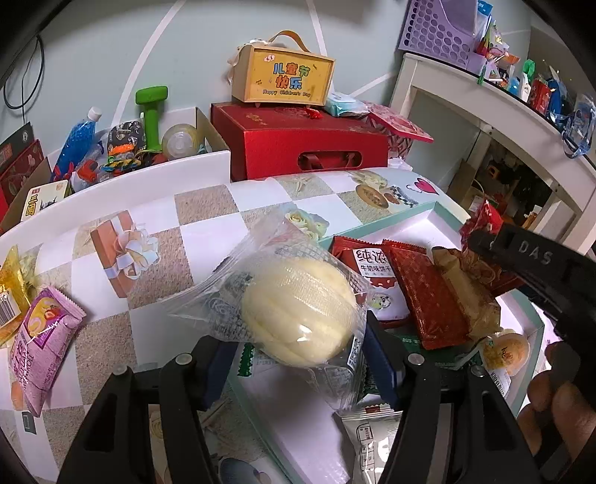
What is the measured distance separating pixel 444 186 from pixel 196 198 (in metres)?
1.698

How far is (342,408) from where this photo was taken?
0.115 m

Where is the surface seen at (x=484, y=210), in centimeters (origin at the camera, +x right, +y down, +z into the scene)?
(14.6, -3.6, 13.2)

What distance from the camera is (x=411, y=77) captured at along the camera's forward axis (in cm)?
47.1

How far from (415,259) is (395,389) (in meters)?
0.149

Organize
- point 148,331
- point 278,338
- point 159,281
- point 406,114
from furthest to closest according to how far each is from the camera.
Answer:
point 406,114 → point 159,281 → point 148,331 → point 278,338

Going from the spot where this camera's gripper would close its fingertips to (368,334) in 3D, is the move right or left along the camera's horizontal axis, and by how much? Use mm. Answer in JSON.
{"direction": "right", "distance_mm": 32}

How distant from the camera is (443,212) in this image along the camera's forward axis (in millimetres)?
249

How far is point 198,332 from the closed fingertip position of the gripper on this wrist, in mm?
73

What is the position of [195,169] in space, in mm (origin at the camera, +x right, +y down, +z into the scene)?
(-117, -101, 233)

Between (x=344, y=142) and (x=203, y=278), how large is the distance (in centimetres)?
35.2

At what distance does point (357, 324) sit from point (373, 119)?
0.529 m

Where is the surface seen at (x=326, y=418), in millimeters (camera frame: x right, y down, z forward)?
(18, 101, 116)

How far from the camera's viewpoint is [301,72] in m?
0.374

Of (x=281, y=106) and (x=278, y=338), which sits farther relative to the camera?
(x=281, y=106)

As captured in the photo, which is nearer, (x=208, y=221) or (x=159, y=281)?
(x=159, y=281)

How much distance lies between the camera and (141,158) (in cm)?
32.2

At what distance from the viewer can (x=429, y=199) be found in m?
0.317

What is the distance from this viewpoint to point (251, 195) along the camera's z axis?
0.239 meters

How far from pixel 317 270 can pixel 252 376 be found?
0.082 meters

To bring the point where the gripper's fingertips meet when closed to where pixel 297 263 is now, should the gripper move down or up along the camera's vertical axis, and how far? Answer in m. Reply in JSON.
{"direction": "up", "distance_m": 0.032}

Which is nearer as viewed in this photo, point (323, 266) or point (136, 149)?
point (323, 266)

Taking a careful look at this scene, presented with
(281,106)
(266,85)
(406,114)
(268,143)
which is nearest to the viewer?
(268,143)

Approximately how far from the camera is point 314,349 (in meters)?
0.088

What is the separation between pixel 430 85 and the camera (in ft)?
1.435

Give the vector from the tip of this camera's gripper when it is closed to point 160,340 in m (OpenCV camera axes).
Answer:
(-0.096, 0.024, 0.003)

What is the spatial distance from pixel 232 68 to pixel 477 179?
1.856 m
